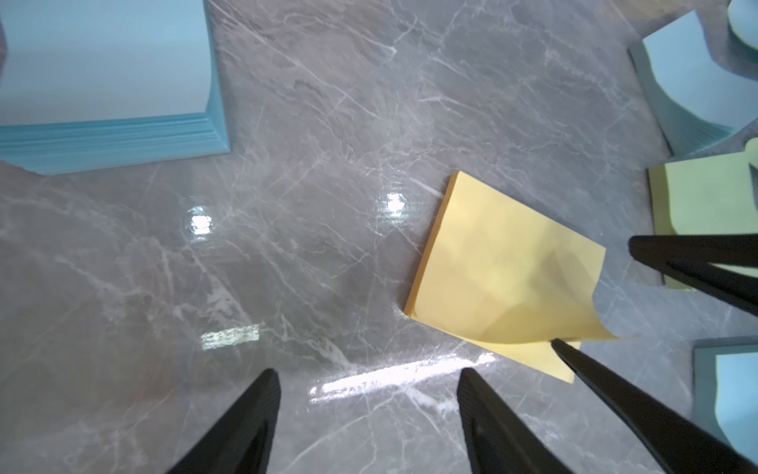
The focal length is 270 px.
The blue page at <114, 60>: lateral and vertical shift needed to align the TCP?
10.9cm to the left / 9.9cm up.

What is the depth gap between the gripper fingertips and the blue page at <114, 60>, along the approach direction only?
7.0cm.

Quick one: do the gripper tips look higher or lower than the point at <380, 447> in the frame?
Higher.

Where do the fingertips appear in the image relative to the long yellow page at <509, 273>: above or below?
Below.

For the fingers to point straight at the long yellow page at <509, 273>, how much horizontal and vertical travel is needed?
7.7cm to the right / 0.3cm up.

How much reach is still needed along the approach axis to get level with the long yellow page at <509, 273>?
5.9cm.

